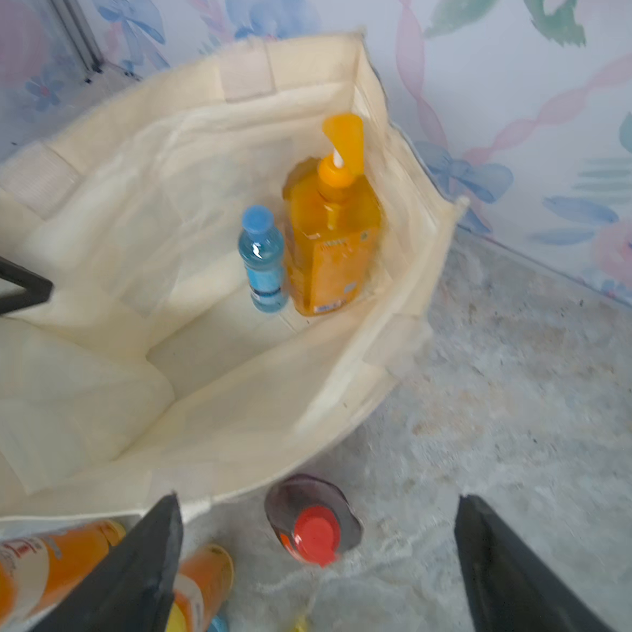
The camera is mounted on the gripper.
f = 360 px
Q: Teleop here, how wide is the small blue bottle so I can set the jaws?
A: 4.3 cm
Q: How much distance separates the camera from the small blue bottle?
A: 37.6 cm
